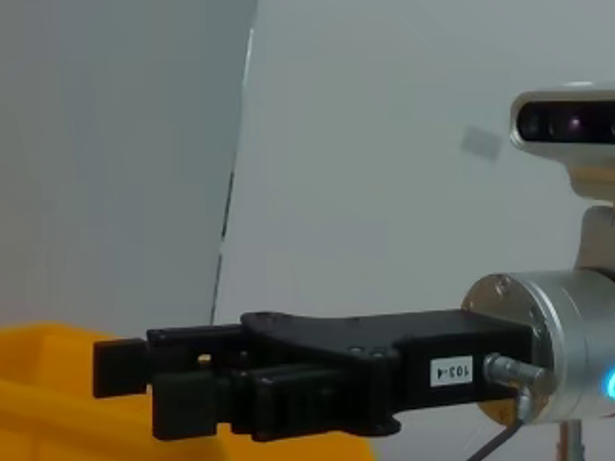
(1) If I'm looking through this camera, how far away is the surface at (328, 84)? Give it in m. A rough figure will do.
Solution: Approx. 0.94 m.
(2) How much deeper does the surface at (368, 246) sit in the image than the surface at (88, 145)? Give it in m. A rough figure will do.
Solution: Approx. 0.20 m.
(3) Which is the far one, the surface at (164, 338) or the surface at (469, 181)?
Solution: The surface at (469, 181).
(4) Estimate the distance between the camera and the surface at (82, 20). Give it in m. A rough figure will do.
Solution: Approx. 0.72 m.
